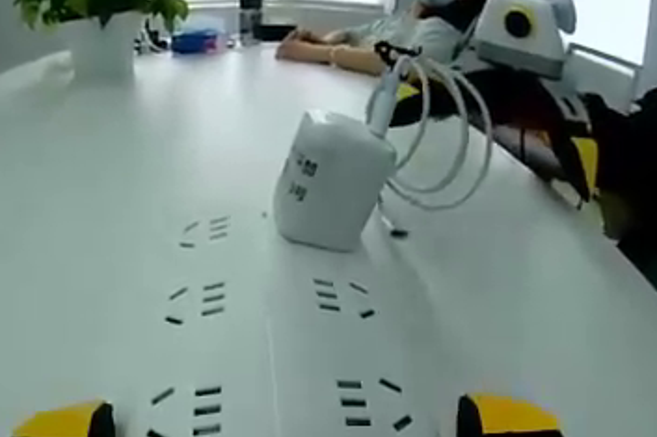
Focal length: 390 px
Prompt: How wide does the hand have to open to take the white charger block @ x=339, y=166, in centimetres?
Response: 4.0

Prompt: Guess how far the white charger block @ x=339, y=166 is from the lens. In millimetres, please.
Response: 149

